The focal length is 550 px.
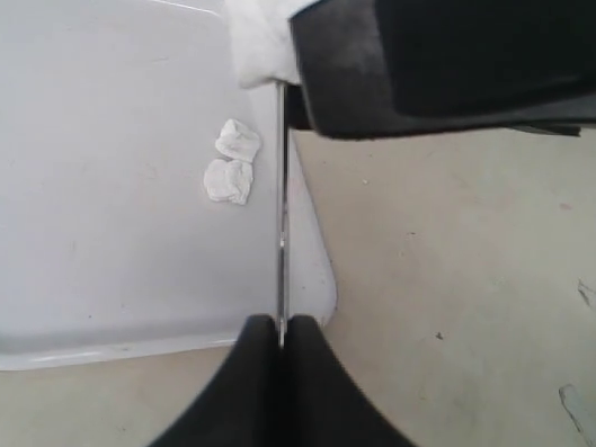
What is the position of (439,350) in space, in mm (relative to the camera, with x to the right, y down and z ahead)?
(86, 77, 343)

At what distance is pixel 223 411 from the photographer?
7.9 cm

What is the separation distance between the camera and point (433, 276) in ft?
1.220

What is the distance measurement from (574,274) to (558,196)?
79 mm

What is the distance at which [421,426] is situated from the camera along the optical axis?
0.311m

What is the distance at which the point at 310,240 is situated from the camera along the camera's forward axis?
0.329 meters

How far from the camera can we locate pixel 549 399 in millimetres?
367

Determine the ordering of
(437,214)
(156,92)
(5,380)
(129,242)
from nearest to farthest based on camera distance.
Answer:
(5,380), (129,242), (156,92), (437,214)

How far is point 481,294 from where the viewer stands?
0.386 metres

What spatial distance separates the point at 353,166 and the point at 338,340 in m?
0.132

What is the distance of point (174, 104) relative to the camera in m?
0.337

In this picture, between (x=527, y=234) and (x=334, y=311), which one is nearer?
(x=334, y=311)

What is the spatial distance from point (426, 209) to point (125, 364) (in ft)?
0.785

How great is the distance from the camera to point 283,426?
0.104 metres

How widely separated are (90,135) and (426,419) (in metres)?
0.241

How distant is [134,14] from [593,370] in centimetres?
39.6

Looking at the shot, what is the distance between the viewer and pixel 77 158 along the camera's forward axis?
0.287 m

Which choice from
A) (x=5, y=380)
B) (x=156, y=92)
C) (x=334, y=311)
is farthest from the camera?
(x=156, y=92)

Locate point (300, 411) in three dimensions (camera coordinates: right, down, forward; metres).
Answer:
(0.000, 0.027, 0.081)

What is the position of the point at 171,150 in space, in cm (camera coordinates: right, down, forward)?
(-7.4, -4.3, 31.9)

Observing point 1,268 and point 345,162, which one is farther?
point 345,162

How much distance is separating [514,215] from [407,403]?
0.674 ft

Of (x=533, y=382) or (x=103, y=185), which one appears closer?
(x=103, y=185)
